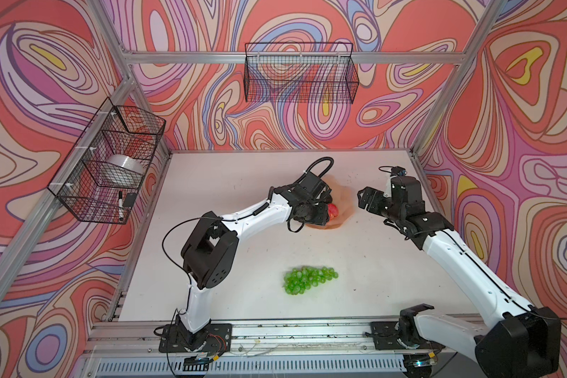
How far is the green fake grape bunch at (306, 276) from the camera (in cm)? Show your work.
Actual span ≈ 15.7 cm
Endpoints: (284, 287), (328, 266)
Span in the image = √((328 - 284)² + (287 - 266)²) = 49 px
Focal length ≈ 260 px
Distance from the camera = focal length × actual span / span in the image = 260 × 15.7 / 49 = 83.3 cm
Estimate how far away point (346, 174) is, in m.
1.150
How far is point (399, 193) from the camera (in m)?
0.627
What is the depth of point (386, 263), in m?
0.891
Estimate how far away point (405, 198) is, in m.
0.616
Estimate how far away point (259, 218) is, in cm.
56.1
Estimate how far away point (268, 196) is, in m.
0.615
